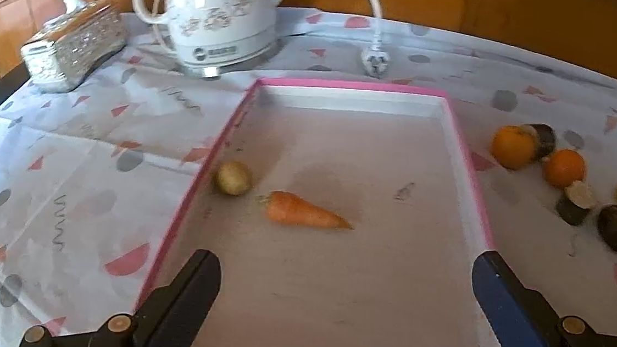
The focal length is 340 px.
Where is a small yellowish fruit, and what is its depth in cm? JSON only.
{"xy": [233, 178], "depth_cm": 22.6}
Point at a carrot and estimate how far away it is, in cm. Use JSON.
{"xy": [306, 211], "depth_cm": 21.2}
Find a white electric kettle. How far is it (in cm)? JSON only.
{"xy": [217, 10], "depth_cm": 34.7}
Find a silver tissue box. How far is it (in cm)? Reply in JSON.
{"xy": [71, 46], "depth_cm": 37.0}
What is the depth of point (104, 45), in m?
0.44
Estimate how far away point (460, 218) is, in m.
0.23
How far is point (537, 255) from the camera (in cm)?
20.9
